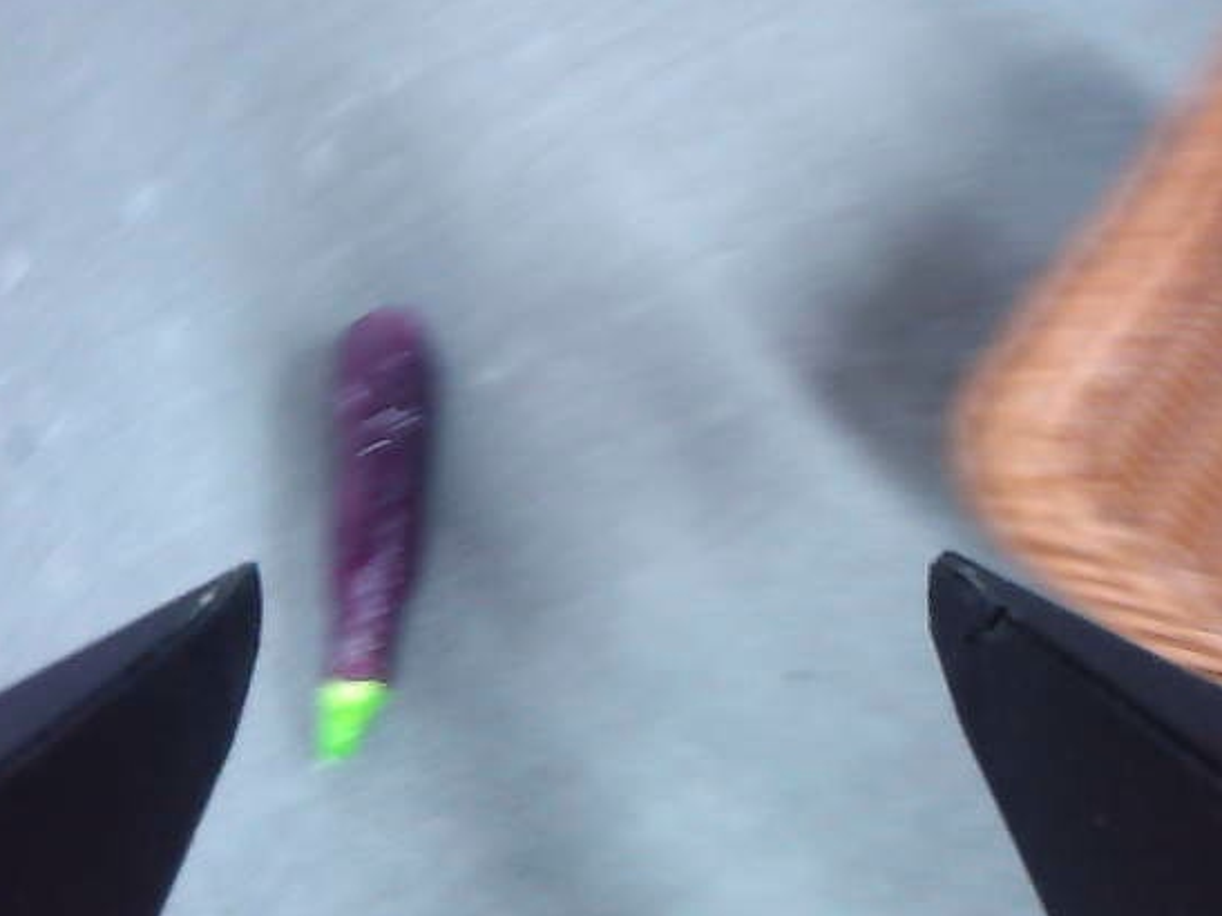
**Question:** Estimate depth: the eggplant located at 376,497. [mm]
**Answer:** 382

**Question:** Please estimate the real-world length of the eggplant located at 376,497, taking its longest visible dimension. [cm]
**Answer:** 17.2

